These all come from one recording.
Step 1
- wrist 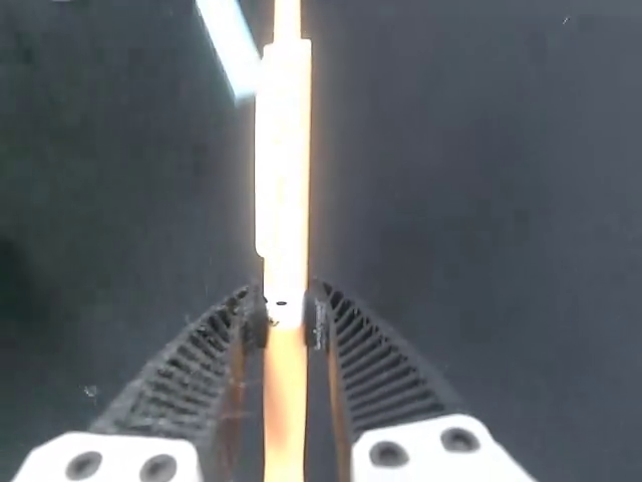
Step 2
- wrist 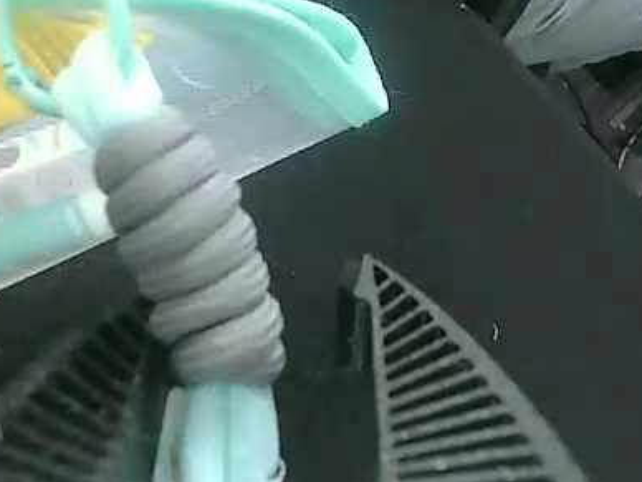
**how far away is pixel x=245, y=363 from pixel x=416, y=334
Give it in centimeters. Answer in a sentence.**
The segment joining pixel x=416, y=334 and pixel x=245, y=363 has a length of 2.7 cm.

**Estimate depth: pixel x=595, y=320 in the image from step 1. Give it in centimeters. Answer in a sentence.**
From the lens, pixel x=595, y=320 in the image from step 1 is about 27.7 cm away.

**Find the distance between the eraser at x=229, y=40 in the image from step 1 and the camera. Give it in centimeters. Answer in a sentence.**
Looking through the camera, the eraser at x=229, y=40 in the image from step 1 is about 24.1 cm away.

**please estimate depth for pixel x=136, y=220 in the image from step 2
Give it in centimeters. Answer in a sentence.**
Looking through the camera, pixel x=136, y=220 in the image from step 2 is about 10.2 cm away.

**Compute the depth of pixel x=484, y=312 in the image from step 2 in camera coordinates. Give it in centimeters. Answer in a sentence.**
Along the camera's viewing axis, pixel x=484, y=312 in the image from step 2 is 40.9 cm out.

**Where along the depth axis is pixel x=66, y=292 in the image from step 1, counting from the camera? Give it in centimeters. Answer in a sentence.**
The distance from the camera to pixel x=66, y=292 in the image from step 1 comes out to 21.1 cm.

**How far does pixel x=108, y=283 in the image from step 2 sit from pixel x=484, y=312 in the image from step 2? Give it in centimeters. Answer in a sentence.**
The direct distance between pixel x=484, y=312 in the image from step 2 and pixel x=108, y=283 in the image from step 2 works out to 19.9 cm.

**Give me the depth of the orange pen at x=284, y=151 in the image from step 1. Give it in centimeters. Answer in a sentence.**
The orange pen at x=284, y=151 in the image from step 1 lies at roughly 12.8 cm from the camera.

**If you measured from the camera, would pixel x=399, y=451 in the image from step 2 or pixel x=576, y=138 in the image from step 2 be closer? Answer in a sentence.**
Pixel x=399, y=451 in the image from step 2 and pixel x=576, y=138 in the image from step 2 differ in depth, and the closer of them is pixel x=399, y=451 in the image from step 2.

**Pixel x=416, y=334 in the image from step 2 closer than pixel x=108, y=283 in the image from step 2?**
yes

